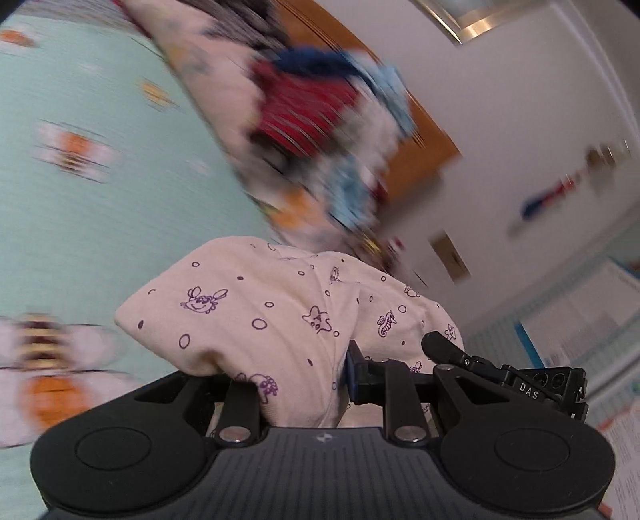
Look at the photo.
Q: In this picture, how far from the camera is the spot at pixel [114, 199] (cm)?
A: ~32.1 centimeters
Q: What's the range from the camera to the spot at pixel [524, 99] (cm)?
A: ~107.5 centimeters
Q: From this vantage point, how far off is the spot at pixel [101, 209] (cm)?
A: ~29.7 centimeters
